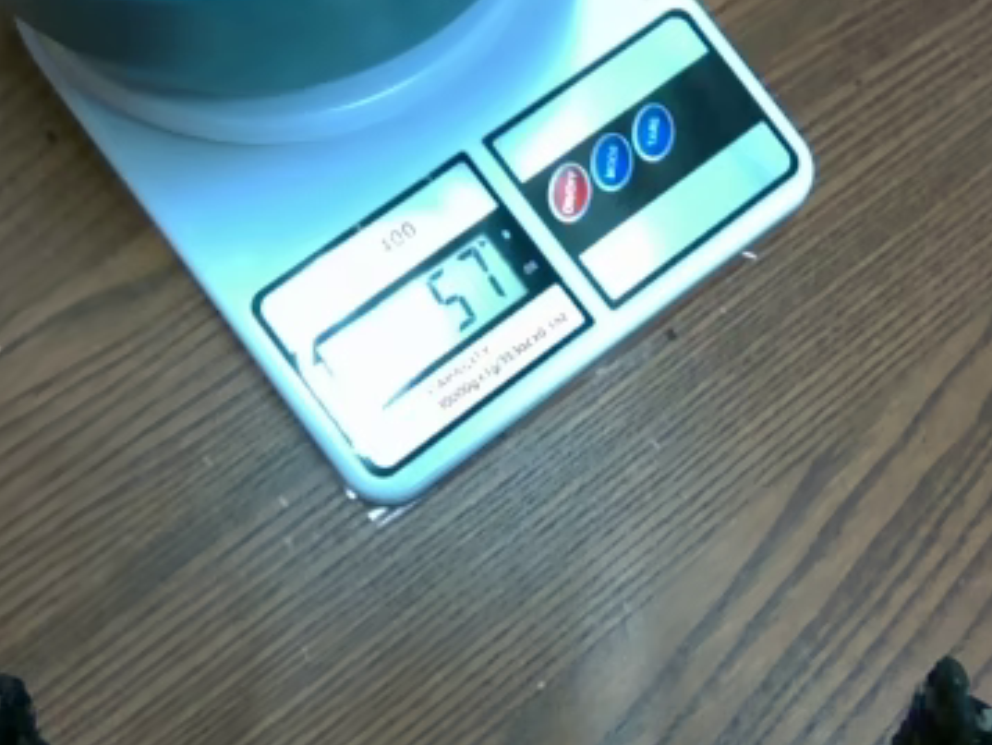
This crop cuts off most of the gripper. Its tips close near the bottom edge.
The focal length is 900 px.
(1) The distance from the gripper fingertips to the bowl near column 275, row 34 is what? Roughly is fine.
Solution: 0.13 m from the fingertips.
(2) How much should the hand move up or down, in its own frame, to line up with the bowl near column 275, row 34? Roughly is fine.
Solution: Shift 0.06 m up.
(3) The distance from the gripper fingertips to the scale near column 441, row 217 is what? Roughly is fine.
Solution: 0.16 m from the fingertips.
